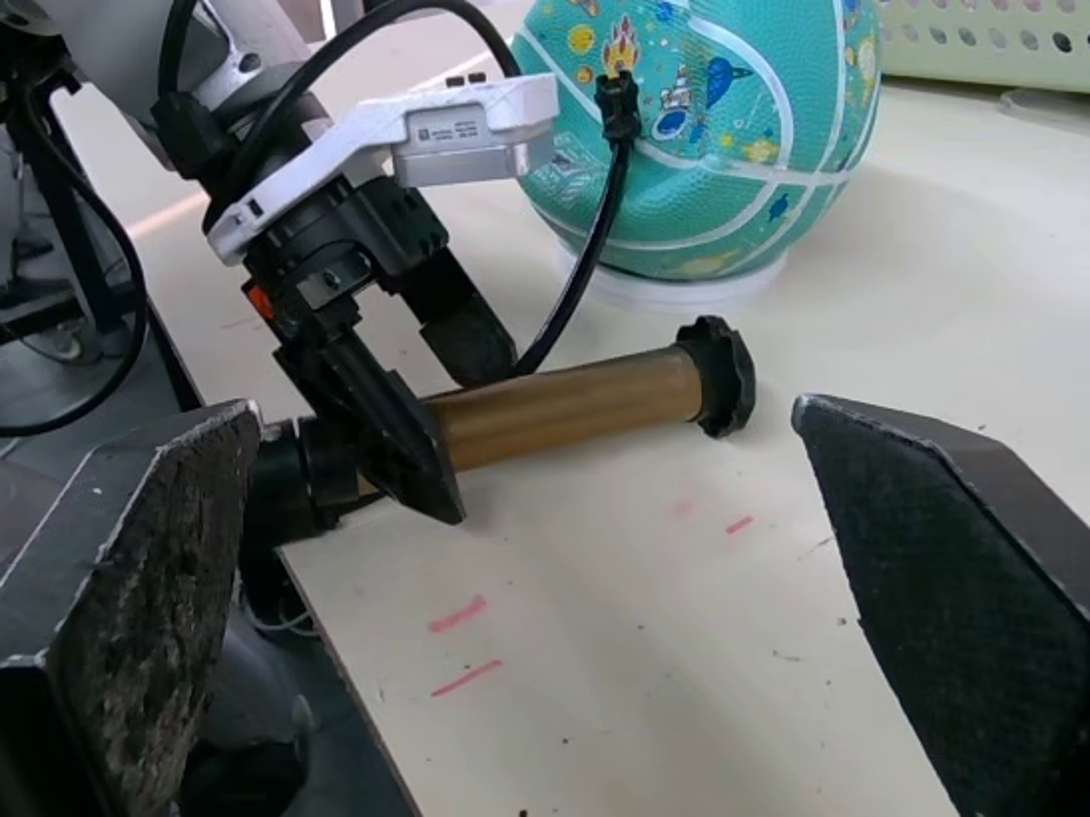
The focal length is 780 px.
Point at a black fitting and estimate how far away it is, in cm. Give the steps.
Location: (718, 349)
Edges: (706, 318), (734, 430)
Apparent size = √((734 - 706)² + (430 - 318)²) = 115 px
True size ≈ 4.2 cm
Depth = focal length × true size / apparent size = 780 × 4.2 / 115 = 28.5 cm
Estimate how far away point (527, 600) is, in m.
0.248
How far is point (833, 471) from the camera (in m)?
0.094
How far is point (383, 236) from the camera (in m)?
0.238
